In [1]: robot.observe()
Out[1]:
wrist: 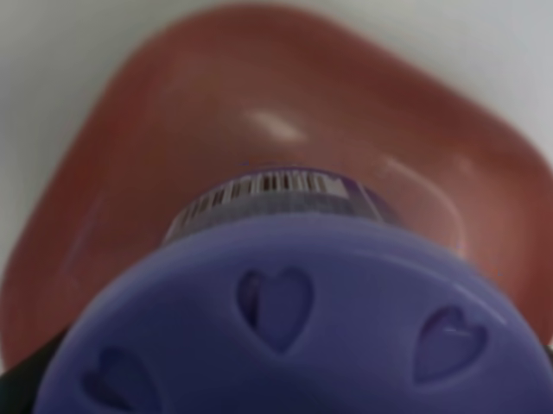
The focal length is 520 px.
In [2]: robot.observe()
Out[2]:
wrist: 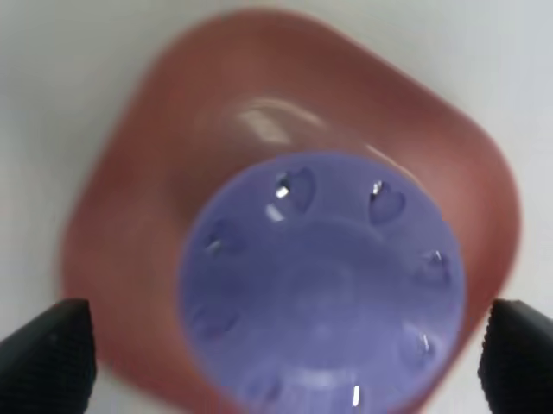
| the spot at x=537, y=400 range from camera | 10.0 centimeters |
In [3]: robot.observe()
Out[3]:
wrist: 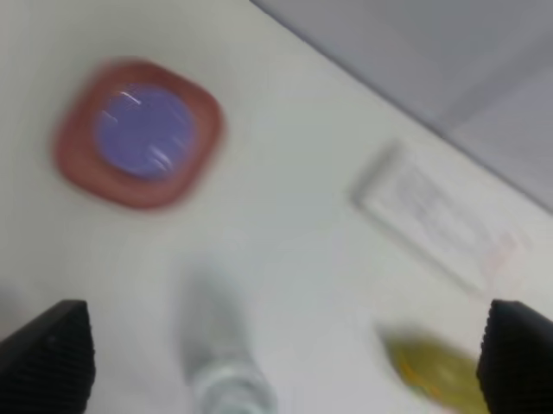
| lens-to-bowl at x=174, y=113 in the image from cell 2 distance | 18.4 centimeters |
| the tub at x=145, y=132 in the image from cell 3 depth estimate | 45.4 centimeters |
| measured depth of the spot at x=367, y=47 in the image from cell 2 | 18.5 centimeters |
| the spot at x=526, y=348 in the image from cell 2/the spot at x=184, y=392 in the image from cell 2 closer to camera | the spot at x=526, y=348 in the image from cell 2 |
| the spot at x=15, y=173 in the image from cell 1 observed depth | 15.6 centimeters |
